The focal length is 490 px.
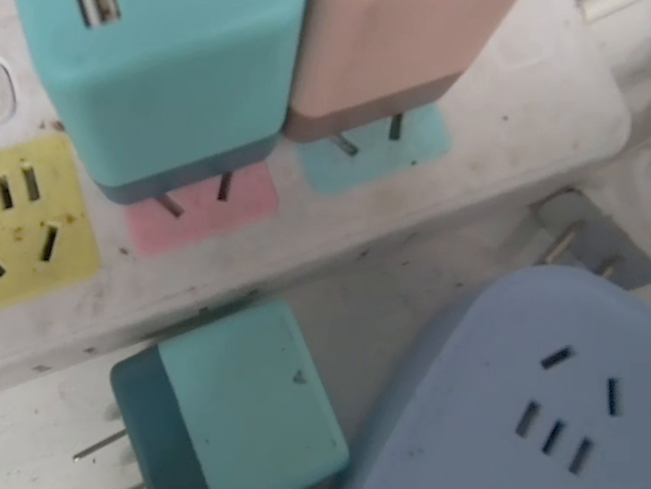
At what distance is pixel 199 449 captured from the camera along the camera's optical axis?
0.327 ft

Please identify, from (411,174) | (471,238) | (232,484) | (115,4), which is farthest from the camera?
(471,238)

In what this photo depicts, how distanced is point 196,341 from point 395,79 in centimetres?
6.5

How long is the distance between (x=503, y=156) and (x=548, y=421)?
5.6 cm

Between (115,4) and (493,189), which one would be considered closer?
(115,4)

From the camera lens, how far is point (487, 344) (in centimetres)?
11.4

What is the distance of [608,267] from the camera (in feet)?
0.50

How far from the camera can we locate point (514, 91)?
13.1 cm

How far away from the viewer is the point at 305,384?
0.11 meters

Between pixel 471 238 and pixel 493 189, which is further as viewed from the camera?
pixel 471 238

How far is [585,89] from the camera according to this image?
0.441ft

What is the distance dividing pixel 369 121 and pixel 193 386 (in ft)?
0.23

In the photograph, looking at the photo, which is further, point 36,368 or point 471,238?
point 471,238

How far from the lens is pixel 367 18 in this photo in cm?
8.1

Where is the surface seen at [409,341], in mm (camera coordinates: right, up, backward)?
(22, -26, -142)

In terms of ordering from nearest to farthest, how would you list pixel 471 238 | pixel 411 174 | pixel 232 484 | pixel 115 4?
pixel 115 4
pixel 232 484
pixel 411 174
pixel 471 238

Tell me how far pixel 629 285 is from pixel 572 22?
67 mm

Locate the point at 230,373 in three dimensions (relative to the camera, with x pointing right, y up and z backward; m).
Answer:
(-0.022, -0.027, -0.106)

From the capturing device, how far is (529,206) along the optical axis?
0.517 ft

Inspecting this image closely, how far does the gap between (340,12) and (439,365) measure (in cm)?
6.9

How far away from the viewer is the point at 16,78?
0.365 feet

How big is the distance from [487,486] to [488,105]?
8.0 centimetres

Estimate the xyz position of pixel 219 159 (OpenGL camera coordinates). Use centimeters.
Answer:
(-2.3, 1.6, -10.3)
